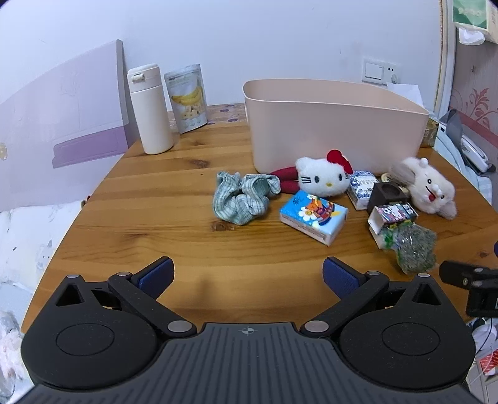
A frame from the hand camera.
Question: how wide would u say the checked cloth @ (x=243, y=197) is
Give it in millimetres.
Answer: around 65 mm

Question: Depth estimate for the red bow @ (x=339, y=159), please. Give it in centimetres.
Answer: around 27 cm

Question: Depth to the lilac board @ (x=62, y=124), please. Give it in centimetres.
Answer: around 58 cm

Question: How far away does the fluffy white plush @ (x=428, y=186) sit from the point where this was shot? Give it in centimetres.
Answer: around 23 cm

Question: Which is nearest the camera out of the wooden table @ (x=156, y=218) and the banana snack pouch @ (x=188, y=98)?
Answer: the wooden table

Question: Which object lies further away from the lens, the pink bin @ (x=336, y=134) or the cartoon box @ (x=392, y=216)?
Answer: the pink bin

